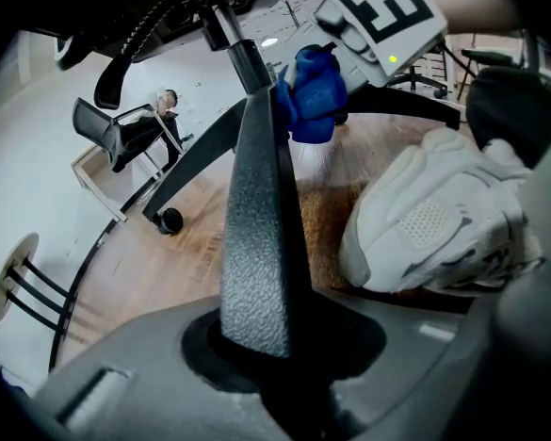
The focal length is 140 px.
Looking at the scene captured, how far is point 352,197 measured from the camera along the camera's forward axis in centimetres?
19.1

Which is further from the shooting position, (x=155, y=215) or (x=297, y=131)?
(x=155, y=215)

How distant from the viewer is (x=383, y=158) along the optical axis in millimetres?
220

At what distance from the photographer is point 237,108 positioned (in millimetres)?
184

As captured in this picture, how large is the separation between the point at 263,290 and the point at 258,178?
0.07m

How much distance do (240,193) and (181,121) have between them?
3.26 metres

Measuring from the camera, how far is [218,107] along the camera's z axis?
8.519 ft

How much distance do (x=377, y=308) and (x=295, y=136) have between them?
184 millimetres

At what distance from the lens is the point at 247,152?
0.11 metres

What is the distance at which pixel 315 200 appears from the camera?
0.22 metres

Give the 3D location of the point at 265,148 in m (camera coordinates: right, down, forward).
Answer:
(-0.009, -0.059, 0.109)

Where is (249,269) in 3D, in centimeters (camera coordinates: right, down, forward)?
(-1.5, 2.8, 8.0)

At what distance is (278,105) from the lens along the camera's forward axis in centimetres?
13.7

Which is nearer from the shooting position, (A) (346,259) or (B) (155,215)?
(A) (346,259)

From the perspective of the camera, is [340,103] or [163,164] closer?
[340,103]

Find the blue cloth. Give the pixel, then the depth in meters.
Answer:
[313,93], 0.116 meters

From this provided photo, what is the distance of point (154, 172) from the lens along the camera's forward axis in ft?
6.09

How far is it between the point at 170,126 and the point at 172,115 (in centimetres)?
10.6
